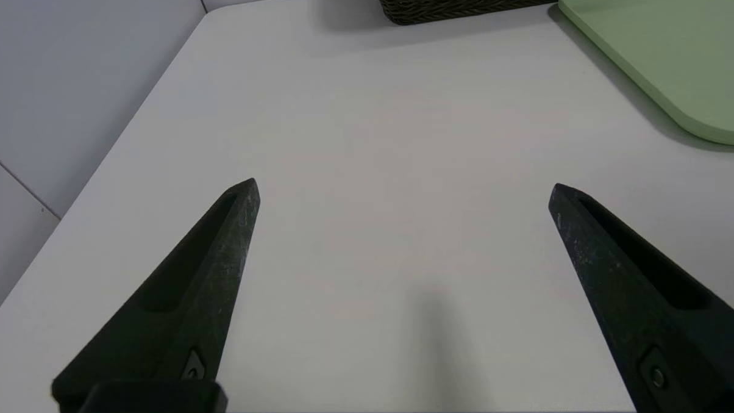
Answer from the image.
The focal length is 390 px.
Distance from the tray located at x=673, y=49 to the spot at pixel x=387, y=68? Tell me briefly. Straight-line distance, the spot at pixel x=387, y=68 to the tray located at x=673, y=49: 23.9 centimeters.
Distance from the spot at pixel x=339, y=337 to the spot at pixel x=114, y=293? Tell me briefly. Straight-line distance, the spot at pixel x=114, y=293 to the spot at pixel x=339, y=337: 13.8 centimeters.
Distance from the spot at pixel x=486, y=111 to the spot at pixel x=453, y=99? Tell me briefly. Straight-line distance, the spot at pixel x=453, y=99 to the spot at pixel x=486, y=111: 3.1 centimeters.
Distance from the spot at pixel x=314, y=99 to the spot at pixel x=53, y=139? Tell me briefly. Straight-line distance, the spot at pixel x=53, y=139 to the spot at pixel x=314, y=99: 19.9 centimeters.
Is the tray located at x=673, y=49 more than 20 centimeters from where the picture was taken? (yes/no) yes
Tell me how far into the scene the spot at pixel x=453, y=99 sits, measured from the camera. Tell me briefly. In camera coordinates, the spot at pixel x=453, y=99 has a depth of 31.2 centimeters.
